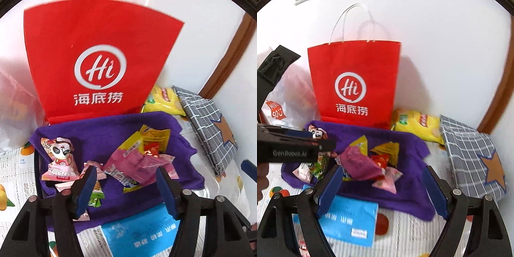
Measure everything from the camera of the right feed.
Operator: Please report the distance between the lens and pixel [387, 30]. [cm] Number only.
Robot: 27.0
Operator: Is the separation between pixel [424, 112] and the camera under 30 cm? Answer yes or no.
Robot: no
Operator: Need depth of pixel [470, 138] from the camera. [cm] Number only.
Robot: 39.1
